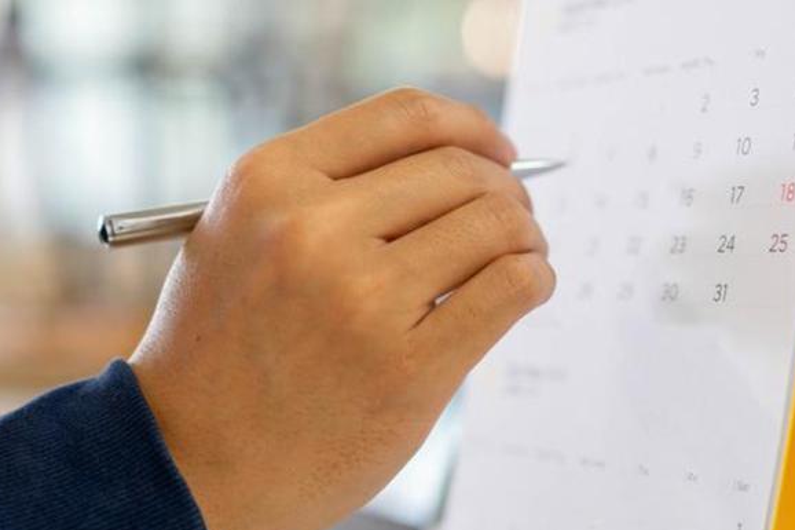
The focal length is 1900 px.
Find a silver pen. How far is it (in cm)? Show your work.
Location: (193, 212)
Endpoints: (98, 233), (560, 163)
Size in the image = √((560 - 98)² + (233 - 163)²) = 467 px
Actual size ≈ 13.2 cm
Distance from the camera = focal length × actual size / size in the image = 1900 × 13.2 / 467 = 53.7 cm
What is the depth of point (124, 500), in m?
0.503
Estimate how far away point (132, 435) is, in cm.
50.7
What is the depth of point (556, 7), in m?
0.661
